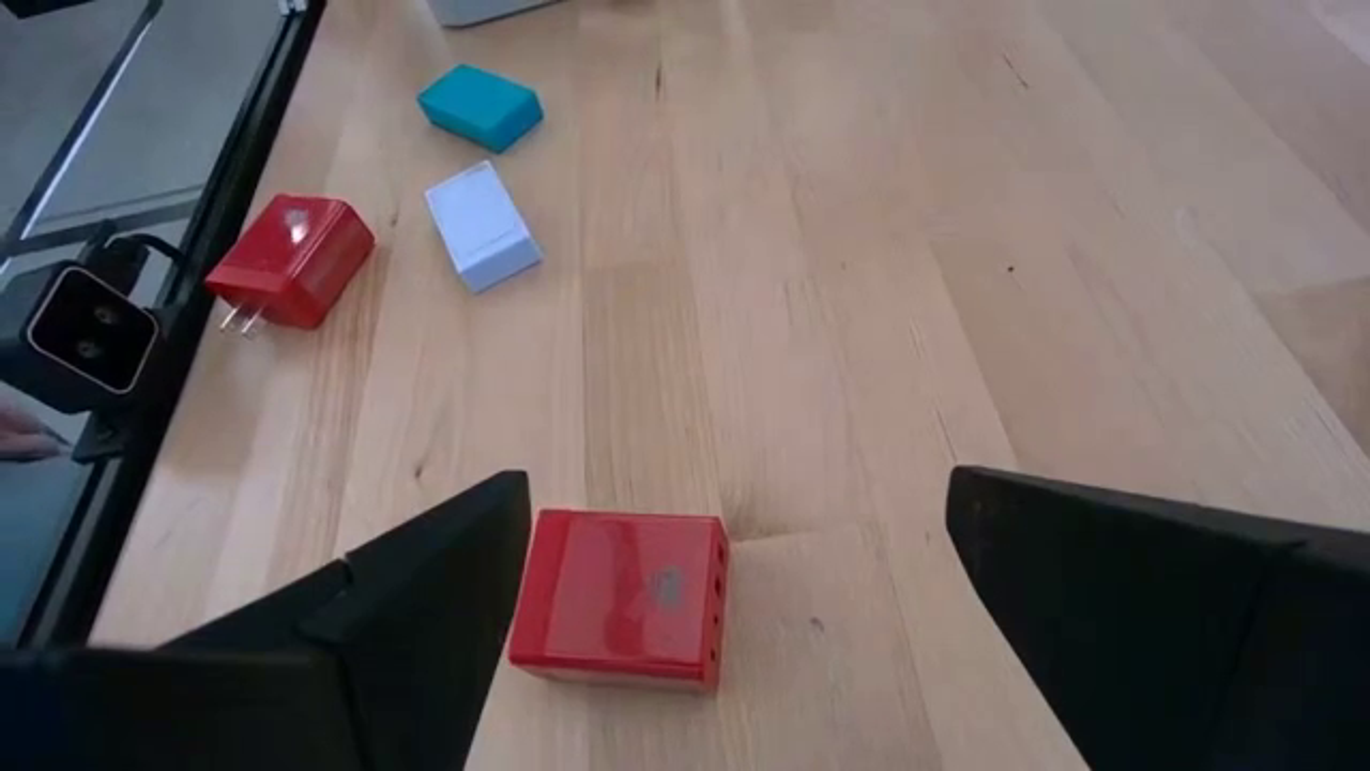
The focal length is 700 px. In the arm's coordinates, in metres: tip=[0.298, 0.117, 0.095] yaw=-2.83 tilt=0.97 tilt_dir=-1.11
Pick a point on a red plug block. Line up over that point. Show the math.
Red plug block: pixel (292, 260)
Going straight down, the gripper lands at: (803, 660)
Gap right in the image: about -0.201 m
Gap up in the image: about 0.167 m
Image right, in the arm's axes = (cos(yaw), sin(yaw)) = (cos(-2.83), sin(-2.83)) = (-0.952, -0.307)
Image up, in the arm's axes = (-sin(yaw), cos(yaw)) = (0.307, -0.952)
Move = gap right * image right + gap up * image up = -0.201 * (-0.952, -0.307) + 0.167 * (0.307, -0.952) = (0.243, -0.097) m
Target = tip + move = (0.298, 0.117) + (0.243, -0.097) = (0.541, 0.020) m
Distance to move = sqrt(0.243^2 + (-0.097)^2) = 0.262 m
Lined up to begin with (within 0.02 m)? 0.262 >= 0.02, so no
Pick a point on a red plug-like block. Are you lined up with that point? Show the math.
Red plug-like block: pixel (626, 575)
Going straight down, the gripper lands at: (803, 660)
Gap right in the image: about -0.045 m
Gap up in the image: about 0.019 m
Image right, in the arm's axes = (cos(yaw), sin(yaw)) = (cos(-2.83), sin(-2.83)) = (-0.952, -0.307)
Image up, in the arm's axes = (-sin(yaw), cos(yaw)) = (0.307, -0.952)
Move = gap right * image right + gap up * image up = -0.045 * (-0.952, -0.307) + 0.019 * (0.307, -0.952) = (0.049, -0.004) m
Target = tip + move = (0.298, 0.117) + (0.049, -0.004) = (0.347, 0.113) m
Distance to move = sqrt(0.049^2 + (-0.004)^2) = 0.049 m
Lined up (within 0.02 m)? 0.049 >= 0.02, so no
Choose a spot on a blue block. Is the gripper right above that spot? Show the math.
Blue block: pixel (478, 106)
Going straight down, the gripper lands at: (803, 660)
Gap right in the image: about -0.139 m
Gap up in the image: about 0.274 m
Image right, in the arm's axes = (cos(yaw), sin(yaw)) = (cos(-2.83), sin(-2.83)) = (-0.952, -0.307)
Image up, in the arm's axes = (-sin(yaw), cos(yaw)) = (0.307, -0.952)
Move = gap right * image right + gap up * image up = -0.139 * (-0.952, -0.307) + 0.274 * (0.307, -0.952) = (0.216, -0.218) m
Target = tip + move = (0.298, 0.117) + (0.216, -0.218) = (0.514, -0.101) m
Distance to move = sqrt(0.216^2 + (-0.218)^2) = 0.307 m
Lined up (within 0.02 m)? 0.307 >= 0.02, so no
